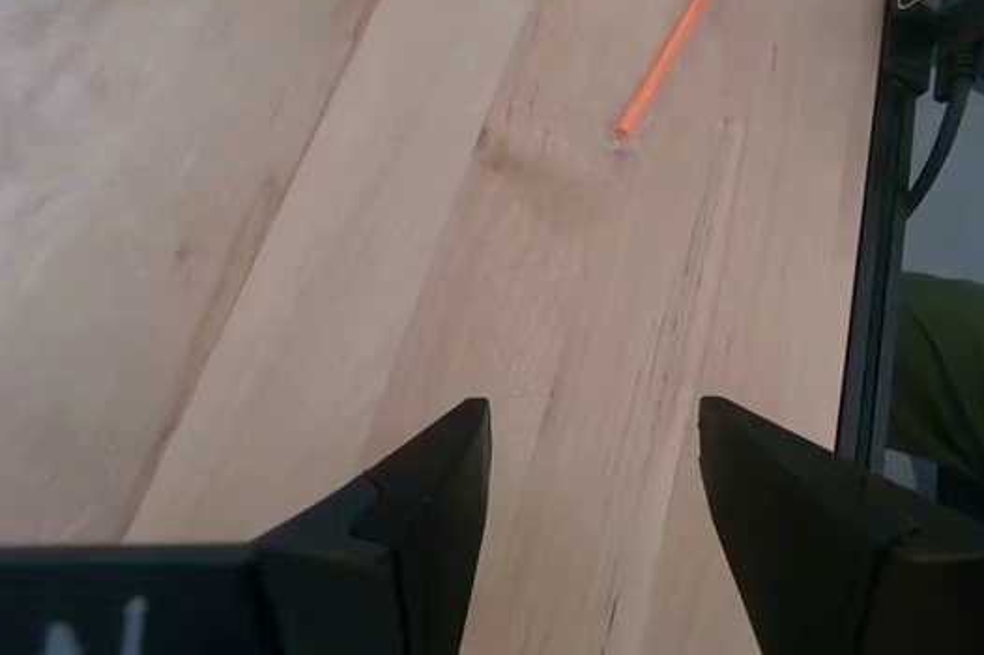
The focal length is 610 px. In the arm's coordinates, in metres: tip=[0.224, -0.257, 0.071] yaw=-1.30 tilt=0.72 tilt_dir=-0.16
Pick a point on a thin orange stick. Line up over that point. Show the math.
Thin orange stick: pixel (627, 122)
Going straight down, the gripper lands at: (491, 459)
Offset right in the image ≈ 0.045 m
Offset up in the image ≈ 0.119 m
Image right, in the arm's axes = (cos(yaw), sin(yaw)) = (cos(-1.30), sin(-1.30)) = (0.267, -0.964)
Image up, in the arm's axes = (-sin(yaw), cos(yaw)) = (0.964, 0.267)
Move = offset right · image right + offset up · image up = 0.045 · (0.267, -0.964) + 0.119 · (0.964, 0.267) = (0.127, -0.012) m
Target = tip + move = (0.224, -0.257) + (0.127, -0.012) = (0.351, -0.269) m
Length of the move = √(0.127² + (-0.012)²) = 0.128 m
Already lined up (within 0.02 m)? 0.128 ≥ 0.02, so no
